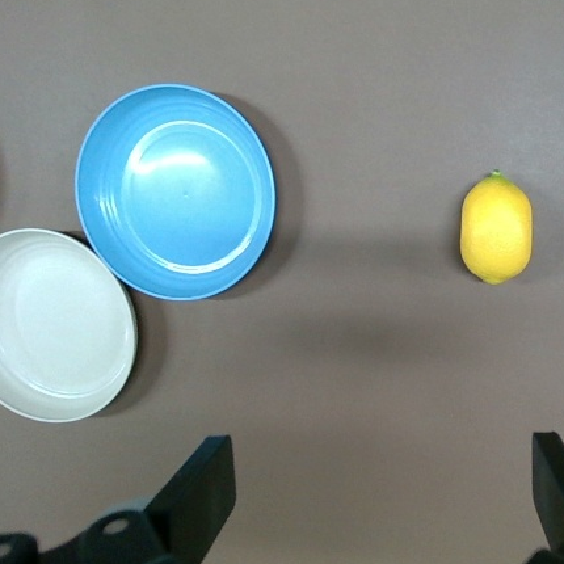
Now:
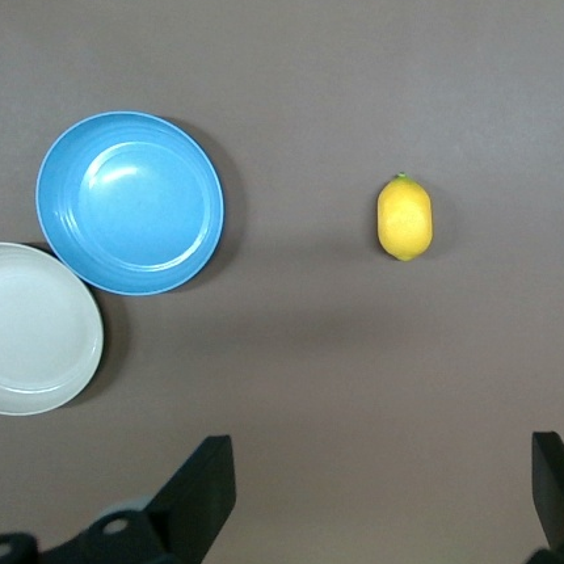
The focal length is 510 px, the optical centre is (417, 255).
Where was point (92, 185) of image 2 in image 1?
[136, 169]
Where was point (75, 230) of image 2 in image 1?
[115, 220]
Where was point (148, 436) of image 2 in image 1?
[180, 460]
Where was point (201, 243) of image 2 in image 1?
[249, 243]
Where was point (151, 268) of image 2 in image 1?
[194, 269]
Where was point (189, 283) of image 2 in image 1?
[234, 290]
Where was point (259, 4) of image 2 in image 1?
out of view
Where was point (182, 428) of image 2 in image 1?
hidden
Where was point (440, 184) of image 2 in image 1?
[544, 187]
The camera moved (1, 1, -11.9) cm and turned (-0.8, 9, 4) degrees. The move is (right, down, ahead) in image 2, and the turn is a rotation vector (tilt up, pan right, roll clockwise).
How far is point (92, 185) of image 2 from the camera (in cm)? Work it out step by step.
Match in image 1: (136, 169)
Lens distortion: small
Corrected for the turn = (136, 169) rotated by (0.8, -9, -4) degrees = (13, 177)
Parallax in x = 13 - 92 = -79 px
Pixels from centre = 13 - 417 = -404 px
Depth = (focal length * move right - pixels from centre * move ahead) / parallax = (510 * 1 - (-404) * (-11.9)) / (-79) = (510 - 4807.6) / (-79) = -4297.6 / (-79) = 54.4 cm
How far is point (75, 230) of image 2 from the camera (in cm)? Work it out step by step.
Match in image 1: (115, 220)
Lens distortion: small
Corrected for the turn = (115, 220) rotated by (0.8, -9, -4) degrees = (-8, 235)
Parallax in x = -8 - 75 = -83 px
Pixels from centre = -8 - 417 = -425 px
Depth = (focal length * move right - pixels from centre * move ahead) / parallax = (510 * 1 - (-425) * (-11.9)) / (-83) = (510 - 5057.5) / (-83) = -4547.5 / (-83) = 54.8 cm
